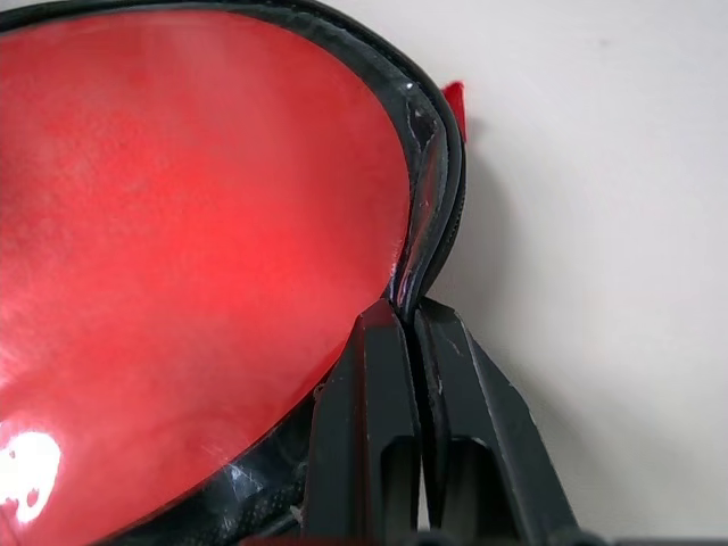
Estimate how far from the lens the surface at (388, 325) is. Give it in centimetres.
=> Maybe 7.9 centimetres.
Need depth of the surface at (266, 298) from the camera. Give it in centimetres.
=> About 11.1 centimetres from the camera.
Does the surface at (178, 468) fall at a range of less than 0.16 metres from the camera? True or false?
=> true
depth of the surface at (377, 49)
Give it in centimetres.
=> About 14.2 centimetres.
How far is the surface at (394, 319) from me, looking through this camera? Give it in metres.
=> Roughly 0.082 metres from the viewpoint.
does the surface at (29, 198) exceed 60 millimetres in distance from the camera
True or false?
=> true
